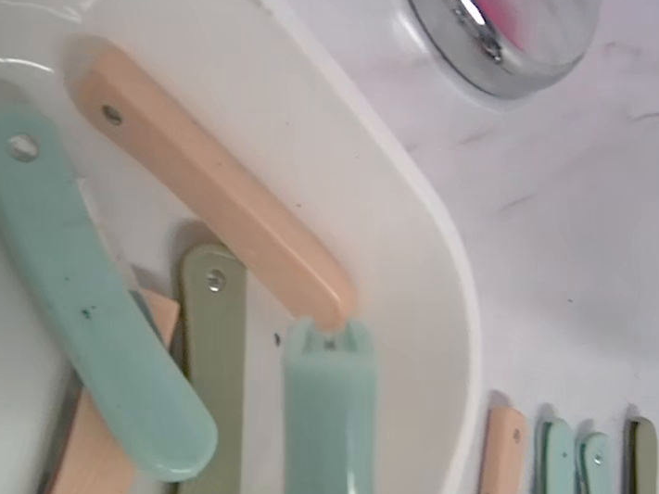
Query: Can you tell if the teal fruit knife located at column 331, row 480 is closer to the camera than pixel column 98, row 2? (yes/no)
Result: yes
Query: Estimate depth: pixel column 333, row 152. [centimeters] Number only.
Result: 15.9
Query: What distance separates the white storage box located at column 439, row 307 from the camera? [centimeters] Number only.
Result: 17.5
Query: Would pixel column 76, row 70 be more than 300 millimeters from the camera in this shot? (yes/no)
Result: no
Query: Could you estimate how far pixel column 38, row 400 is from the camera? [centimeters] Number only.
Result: 15.0
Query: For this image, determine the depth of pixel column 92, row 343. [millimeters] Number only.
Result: 144
